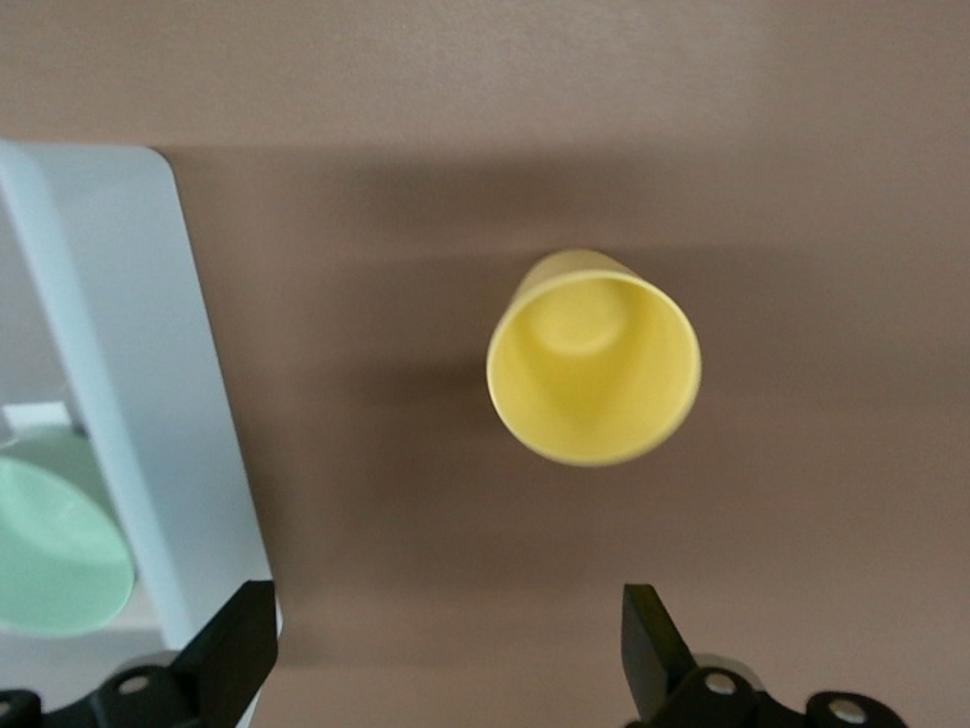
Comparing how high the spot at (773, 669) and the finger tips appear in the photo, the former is lower.
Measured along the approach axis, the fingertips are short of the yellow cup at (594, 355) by 13.2cm.
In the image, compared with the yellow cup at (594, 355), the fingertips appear lower.
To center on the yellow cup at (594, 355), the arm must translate right.
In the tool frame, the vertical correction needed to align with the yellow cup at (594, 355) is 5.8cm up.
